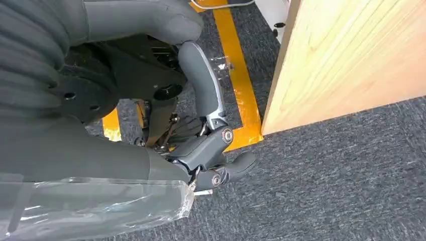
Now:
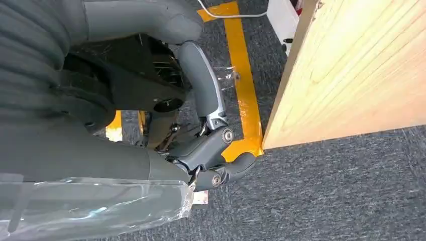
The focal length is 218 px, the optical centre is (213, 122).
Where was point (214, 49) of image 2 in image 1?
[205, 41]
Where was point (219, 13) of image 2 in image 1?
[208, 5]
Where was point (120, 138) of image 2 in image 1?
[119, 138]
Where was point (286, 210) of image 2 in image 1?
[290, 192]
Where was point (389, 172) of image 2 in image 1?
[387, 146]
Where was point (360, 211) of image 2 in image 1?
[362, 187]
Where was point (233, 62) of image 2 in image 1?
[226, 51]
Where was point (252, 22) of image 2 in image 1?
[241, 11]
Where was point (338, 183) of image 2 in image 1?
[339, 161]
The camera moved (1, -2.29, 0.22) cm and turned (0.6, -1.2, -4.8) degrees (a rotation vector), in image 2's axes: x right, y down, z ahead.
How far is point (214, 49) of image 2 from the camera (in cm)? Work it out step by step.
In image 1: (205, 41)
Lens distortion: small
Without the rotation = (205, 41) rotated by (-0.6, 1.2, 4.8) degrees = (216, 43)
Parallax in y = 43 − 49 = -6 px, too small to triangulate
Depth by eye ≈ 80.0 cm
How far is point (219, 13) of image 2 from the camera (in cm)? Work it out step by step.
In image 1: (208, 5)
Lens distortion: small
Without the rotation = (208, 5) rotated by (-0.6, 1.2, 4.8) degrees = (222, 8)
Parallax in y = 8 − 13 = -5 px, too small to triangulate
Depth by eye ≈ 83.2 cm
